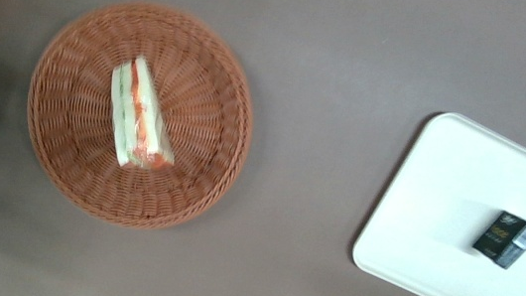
i need the depth for the box at (x=504, y=237)
Give it in cm. Leave out the unit. -> 55.0
Before I do anything, I need to know how wide the sandwich at (x=138, y=116) is. Give it in cm. Leave out the unit. -> 5.9
need width of the basket at (x=194, y=165)
Give it in cm. Leave out the unit. -> 28.9
Could you check which is nearer to the camera, the basket at (x=194, y=165) or the sandwich at (x=138, y=116)? -> sandwich
